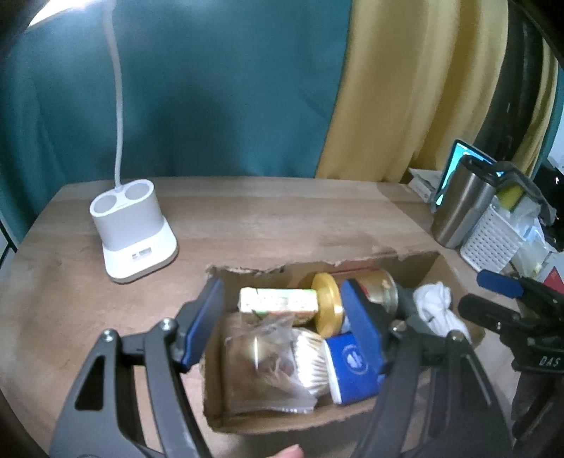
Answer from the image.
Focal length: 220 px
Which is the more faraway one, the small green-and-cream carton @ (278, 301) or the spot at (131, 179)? the spot at (131, 179)
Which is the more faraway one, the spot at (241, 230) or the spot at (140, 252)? the spot at (241, 230)
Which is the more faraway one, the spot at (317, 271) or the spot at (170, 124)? the spot at (170, 124)
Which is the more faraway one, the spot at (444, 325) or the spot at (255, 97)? the spot at (255, 97)
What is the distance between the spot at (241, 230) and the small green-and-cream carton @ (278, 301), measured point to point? 15.4 cm
